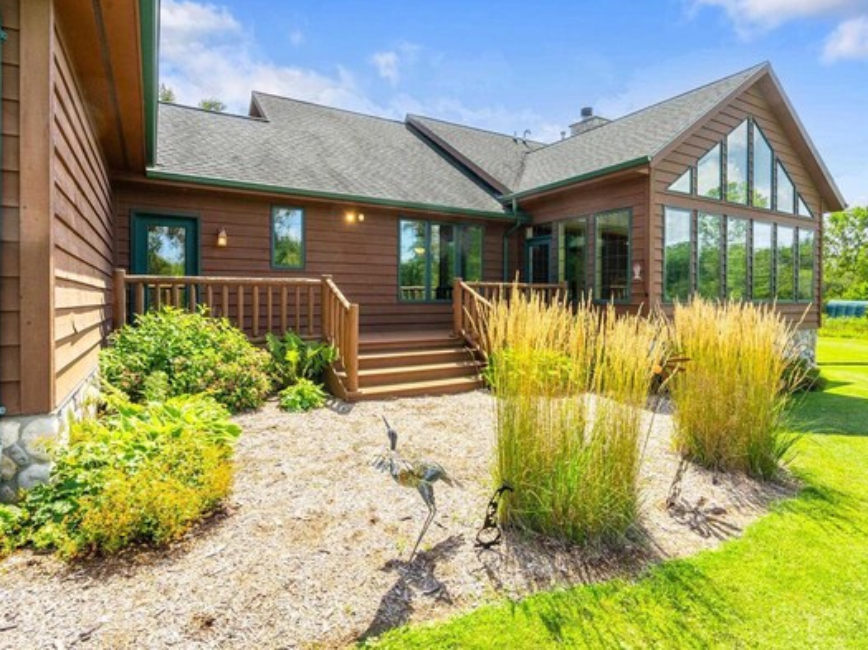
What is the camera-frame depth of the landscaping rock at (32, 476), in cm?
276.2
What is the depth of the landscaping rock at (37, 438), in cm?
275.4
